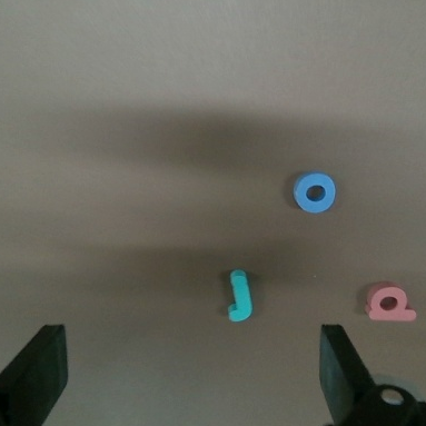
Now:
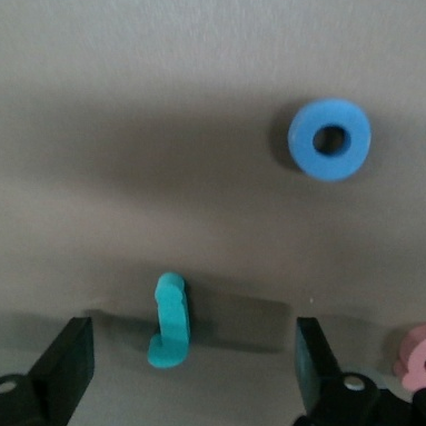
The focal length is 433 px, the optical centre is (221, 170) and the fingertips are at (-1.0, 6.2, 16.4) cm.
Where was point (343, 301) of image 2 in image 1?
[332, 275]
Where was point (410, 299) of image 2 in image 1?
[369, 270]
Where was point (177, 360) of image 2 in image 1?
[244, 316]
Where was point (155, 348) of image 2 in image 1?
[232, 311]
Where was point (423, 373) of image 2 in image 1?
[380, 309]
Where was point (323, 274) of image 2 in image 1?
[319, 261]
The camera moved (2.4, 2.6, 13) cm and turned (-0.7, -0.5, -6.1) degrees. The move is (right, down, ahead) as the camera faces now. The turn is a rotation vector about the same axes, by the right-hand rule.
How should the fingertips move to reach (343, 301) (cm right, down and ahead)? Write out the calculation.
In image 1: (332, 275)
Lens distortion: small
Corrected for the turn = (332, 275) rotated by (0.7, 0.5, 6.1) degrees = (324, 281)
Disparity in y = 281 - 301 = -20 px
Pixels from centre = 281 - 170 = 111 px
Depth = (focal length * move down - pixels from centre * move ahead) / disparity = (433 * 2.6 - 111 * 13) / (-20) = (1125.8 - 1443) / (-20) = -317.2 / (-20) = 15.9 cm
Right of the camera = (x - centre x) * depth / focal length = (343 - 221) * 15.9 / 433 = 4.5 cm
Down from the camera = (y - centre y) * depth / focal length = (301 - 170) * 15.9 / 433 = 4.8 cm
From the fingertips = (right, down, depth) - fingertips = (4.5, 4.8, 15.9) - (-1.0, 6.2, 16.4) = (5.5, -1.4, -0.5) cm
Between the fingers? no
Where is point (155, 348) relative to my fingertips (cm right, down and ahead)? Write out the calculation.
In image 1: (232, 311)
Lens distortion: small
Corrected for the turn = (232, 311) rotated by (0.7, 0.5, 6.1) degrees = (221, 306)
Disparity in x = 221 - 155 = 66 px
Pixels from centre = 221 - 221 = 0 px
Depth = (focal length * move right - pixels from centre * move ahead) / disparity = (433 * 2.4 - 0 * 13) / 66 = (1039.2 - 0) / 66 = 1039.2 / 66 = 15.7 cm
Right of the camera = (x - centre x) * depth / focal length = (155 - 221) * 15.7 / 433 = -2.4 cm
Down from the camera = (y - centre y) * depth / focal length = (348 - 170) * 15.7 / 433 = 6.5 cm
From the fingertips = (right, down, depth) - fingertips = (-2.4, 6.5, 15.7) - (-1.0, 6.2, 16.4) = (-1.4, 0.3, -0.7) cm
Between the fingers? yes
